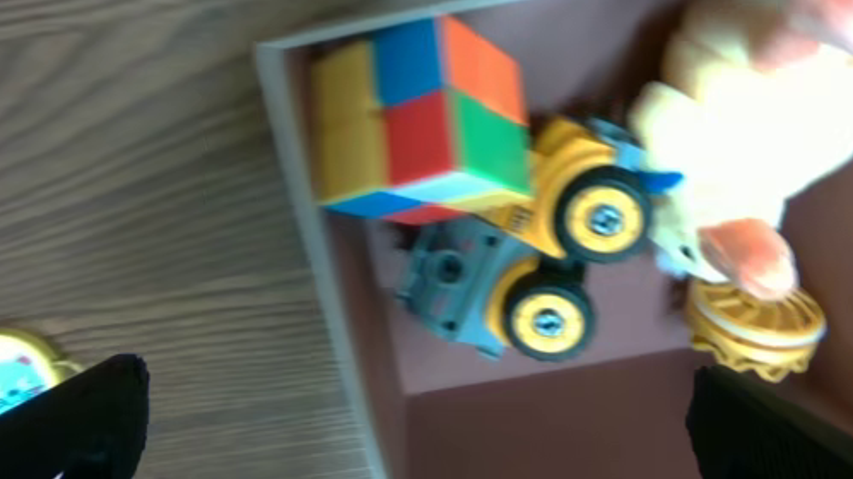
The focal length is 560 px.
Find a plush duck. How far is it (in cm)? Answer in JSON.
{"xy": [790, 47], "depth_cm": 14.8}
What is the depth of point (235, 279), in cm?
25.9
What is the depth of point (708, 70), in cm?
16.9
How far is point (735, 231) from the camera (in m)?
0.199
